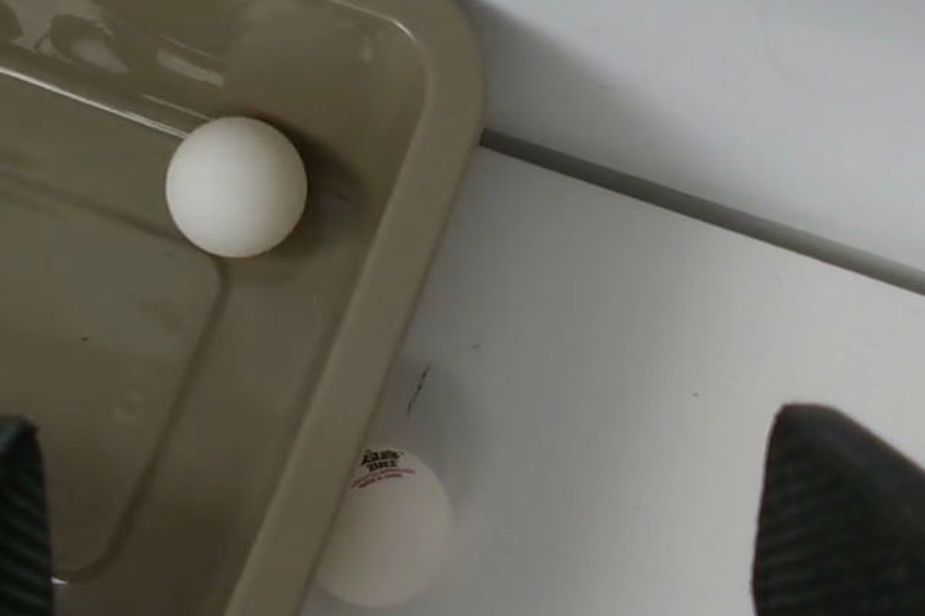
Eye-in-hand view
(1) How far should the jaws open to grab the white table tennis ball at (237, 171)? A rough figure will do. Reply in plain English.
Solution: Approximately 4 centimetres.
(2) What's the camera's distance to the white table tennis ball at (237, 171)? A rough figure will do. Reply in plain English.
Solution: It's 37 centimetres away.
